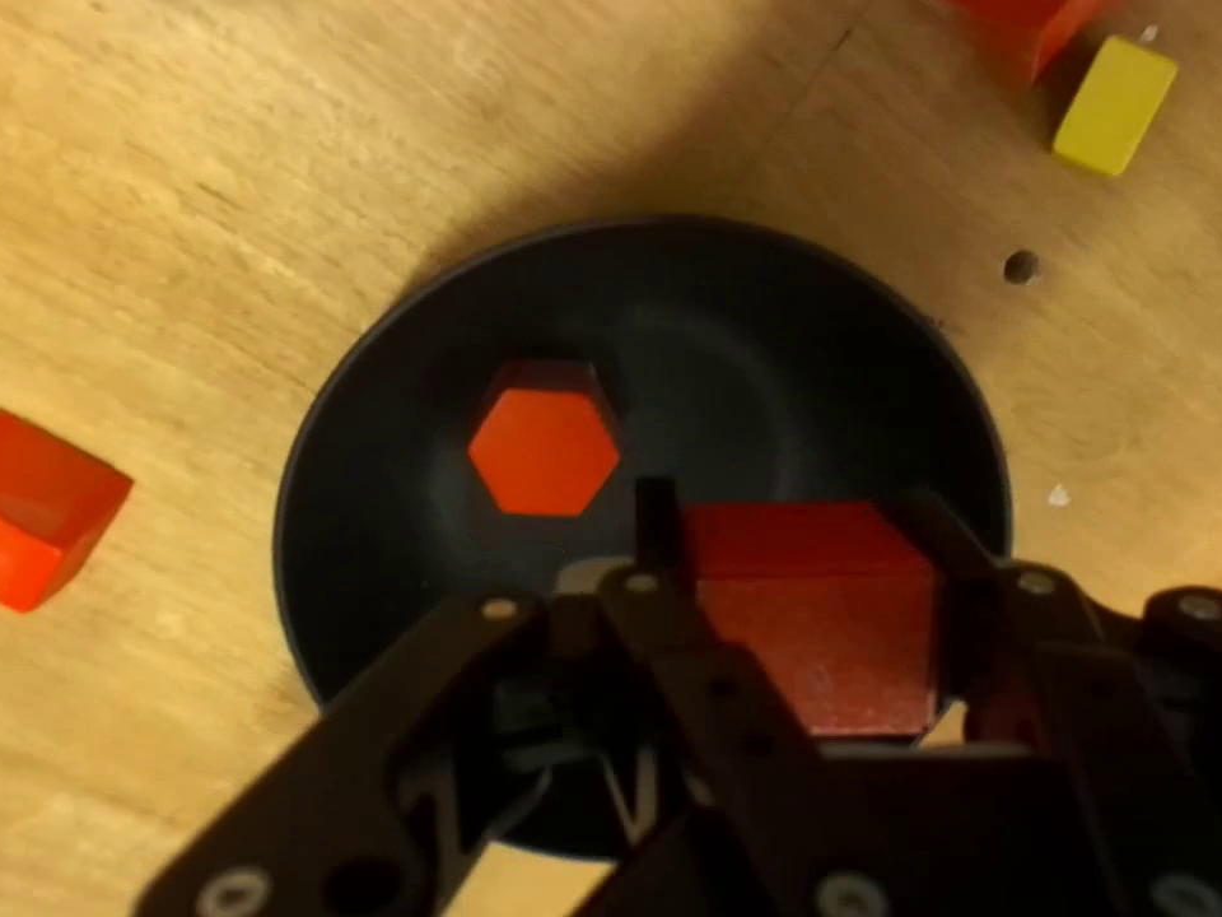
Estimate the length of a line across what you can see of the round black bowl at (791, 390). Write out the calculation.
True size ≈ 14.8 cm
Edge pixels: (281, 499), (952, 352)
Apparent size = √((952 - 281)² + (499 - 352)²) = 687 px
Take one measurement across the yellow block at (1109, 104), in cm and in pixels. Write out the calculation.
True size ≈ 1.9 cm
Edge pixels: (1080, 90), (1148, 124)
Apparent size = √((1148 - 1080)² + (124 - 90)²) = 76 px
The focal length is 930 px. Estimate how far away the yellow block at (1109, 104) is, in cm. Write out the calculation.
Distance from the camera = focal length · true size / apparent size = 930 · 1.9 / 76 = 23.2 cm
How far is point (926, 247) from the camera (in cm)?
25.8
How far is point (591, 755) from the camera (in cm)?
12.3
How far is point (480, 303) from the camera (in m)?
0.217
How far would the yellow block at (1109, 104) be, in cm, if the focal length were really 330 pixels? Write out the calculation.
Distance from the camera = focal length · true size / apparent size = 330 · 1.9 / 76 = 8.2 cm
